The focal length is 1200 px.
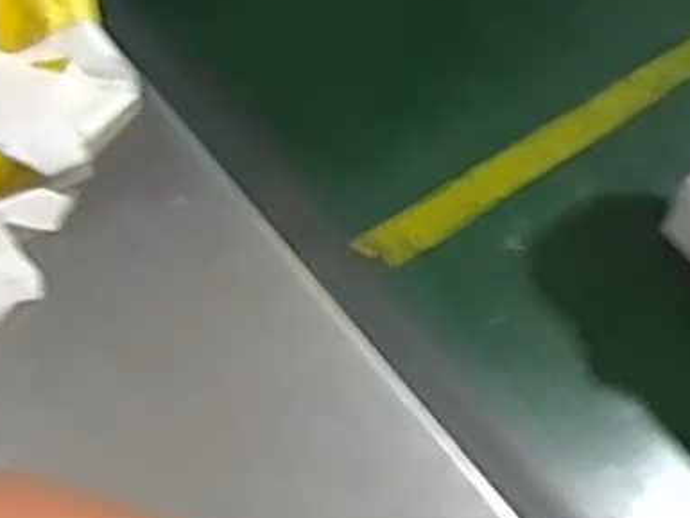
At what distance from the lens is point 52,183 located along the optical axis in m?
0.636

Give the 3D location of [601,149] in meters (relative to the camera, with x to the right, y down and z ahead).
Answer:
(0.149, -0.063, 0.710)

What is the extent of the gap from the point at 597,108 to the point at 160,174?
0.881 ft

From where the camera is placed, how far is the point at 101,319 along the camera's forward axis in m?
0.593

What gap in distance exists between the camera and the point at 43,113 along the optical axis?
25.69 inches

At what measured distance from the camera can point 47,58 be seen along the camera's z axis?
660mm

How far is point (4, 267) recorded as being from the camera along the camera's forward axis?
59.3cm

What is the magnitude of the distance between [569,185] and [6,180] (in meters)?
0.314

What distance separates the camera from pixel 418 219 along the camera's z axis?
674 millimetres

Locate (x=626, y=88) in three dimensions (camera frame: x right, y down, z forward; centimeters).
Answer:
(17.0, -10.3, 74.2)

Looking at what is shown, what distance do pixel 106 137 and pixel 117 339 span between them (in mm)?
132

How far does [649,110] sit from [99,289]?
34.9 centimetres

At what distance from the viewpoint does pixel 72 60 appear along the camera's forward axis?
662 mm

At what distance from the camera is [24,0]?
0.685 m

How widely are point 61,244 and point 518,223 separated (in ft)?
0.828

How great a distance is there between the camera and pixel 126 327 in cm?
59.1

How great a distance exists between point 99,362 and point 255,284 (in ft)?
0.284

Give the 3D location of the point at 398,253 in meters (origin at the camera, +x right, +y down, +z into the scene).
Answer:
(0.029, -0.003, 0.660)
